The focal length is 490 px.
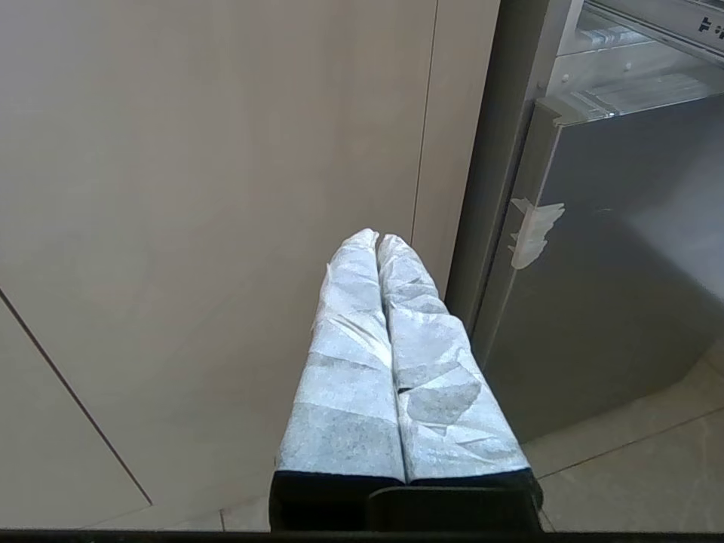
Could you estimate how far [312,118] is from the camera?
51.4cm

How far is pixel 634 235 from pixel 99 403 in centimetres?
79.8

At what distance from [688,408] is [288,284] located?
1064 millimetres

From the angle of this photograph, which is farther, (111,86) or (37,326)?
(37,326)

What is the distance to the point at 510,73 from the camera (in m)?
0.56

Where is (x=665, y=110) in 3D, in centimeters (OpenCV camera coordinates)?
(32.7, -17.4, 55.1)

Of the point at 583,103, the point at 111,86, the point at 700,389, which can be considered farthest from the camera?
the point at 700,389

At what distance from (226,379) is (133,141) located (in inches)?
16.30

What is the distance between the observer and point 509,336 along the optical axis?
2.496ft

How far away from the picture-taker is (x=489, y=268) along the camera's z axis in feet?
2.29

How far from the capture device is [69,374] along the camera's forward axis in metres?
0.64

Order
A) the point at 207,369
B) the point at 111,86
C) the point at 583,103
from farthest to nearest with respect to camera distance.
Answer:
the point at 207,369 > the point at 583,103 > the point at 111,86

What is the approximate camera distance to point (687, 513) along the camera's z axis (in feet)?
3.42

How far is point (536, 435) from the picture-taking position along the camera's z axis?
112.3 cm

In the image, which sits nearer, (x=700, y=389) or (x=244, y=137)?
(x=244, y=137)

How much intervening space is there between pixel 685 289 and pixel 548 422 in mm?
391

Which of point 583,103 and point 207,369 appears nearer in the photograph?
point 583,103

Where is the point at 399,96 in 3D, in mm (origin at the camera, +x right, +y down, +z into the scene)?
(39, -187, 530)

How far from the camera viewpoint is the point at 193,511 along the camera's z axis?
1.02 m

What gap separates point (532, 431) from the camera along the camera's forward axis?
1.10 metres

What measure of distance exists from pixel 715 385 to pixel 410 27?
1223mm

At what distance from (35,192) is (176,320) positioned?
0.24 m

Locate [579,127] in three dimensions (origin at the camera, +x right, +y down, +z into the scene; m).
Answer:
(0.223, -0.149, 0.520)
